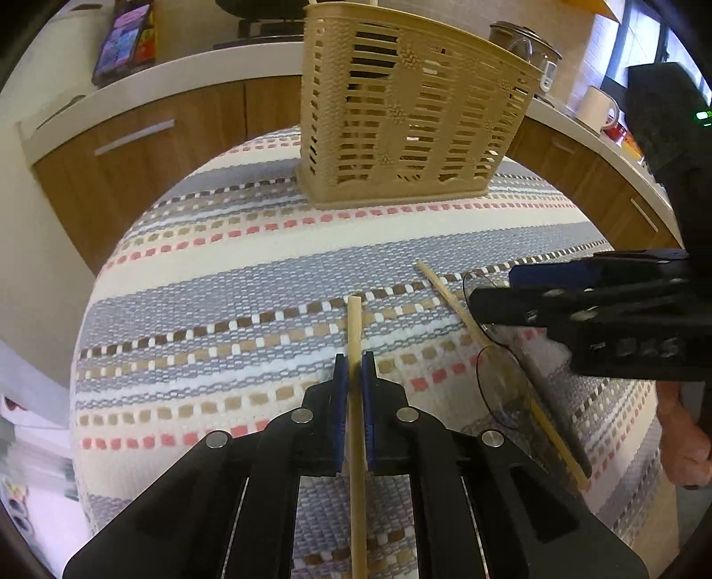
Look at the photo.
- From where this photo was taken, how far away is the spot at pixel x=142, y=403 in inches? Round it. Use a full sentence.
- The distance from the camera to the spot at pixel x=142, y=403 is 4 inches.
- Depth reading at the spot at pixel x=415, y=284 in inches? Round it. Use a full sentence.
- As far as I can tell, the spot at pixel x=415, y=284 is 7 inches from the camera.
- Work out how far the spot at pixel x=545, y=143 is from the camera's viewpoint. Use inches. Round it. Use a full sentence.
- The spot at pixel x=545, y=143 appears at a camera distance of 20 inches.
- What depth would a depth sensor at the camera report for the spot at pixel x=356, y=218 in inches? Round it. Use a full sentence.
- The picture puts the spot at pixel x=356, y=218 at a depth of 8 inches.
